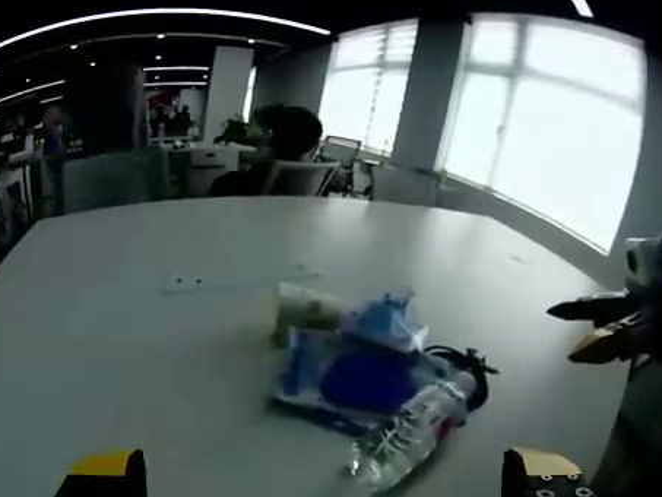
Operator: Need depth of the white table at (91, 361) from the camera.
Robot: around 0.310 metres
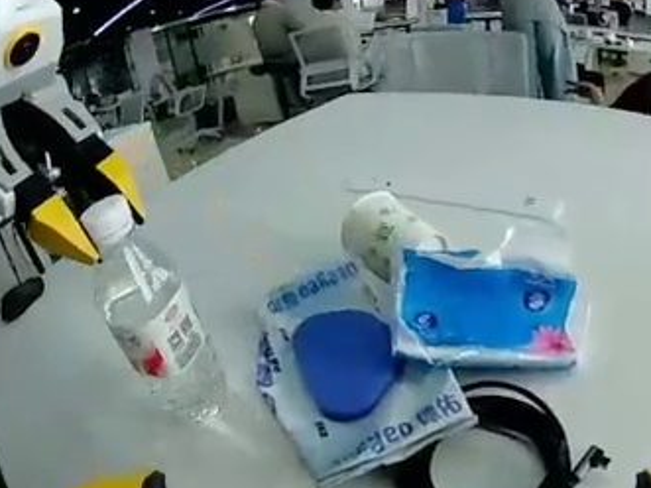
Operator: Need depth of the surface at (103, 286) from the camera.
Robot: around 0.236 metres
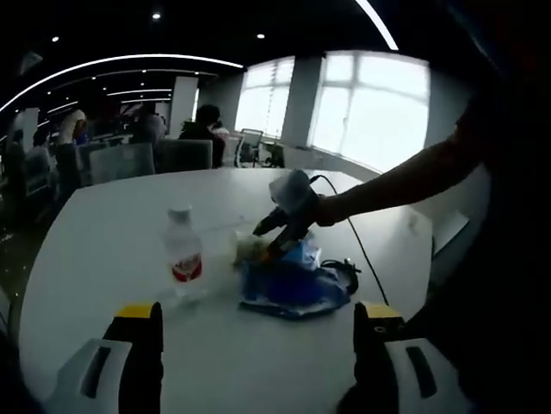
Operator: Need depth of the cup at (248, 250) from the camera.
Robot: around 0.393 metres
